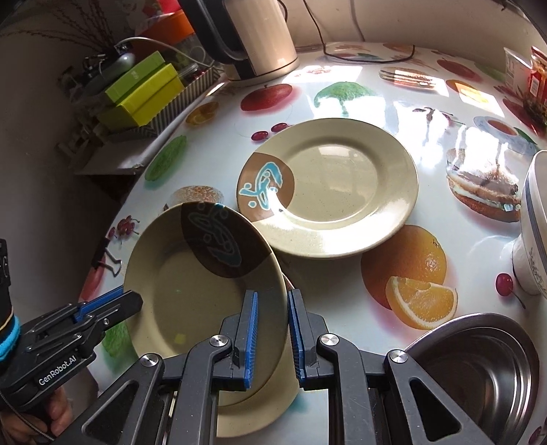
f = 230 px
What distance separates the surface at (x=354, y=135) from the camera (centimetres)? Its depth is about 19.1 centimetres.
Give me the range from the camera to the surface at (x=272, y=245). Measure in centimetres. The surface at (x=272, y=245) sits about 15.3 centimetres away.
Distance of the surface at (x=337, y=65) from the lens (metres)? It's roughly 0.313 metres from the lens.
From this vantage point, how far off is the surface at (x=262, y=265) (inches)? 5.1 inches or so.
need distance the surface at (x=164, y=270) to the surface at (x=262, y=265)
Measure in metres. Around 0.088 metres.
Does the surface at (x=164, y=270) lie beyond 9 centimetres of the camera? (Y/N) Y
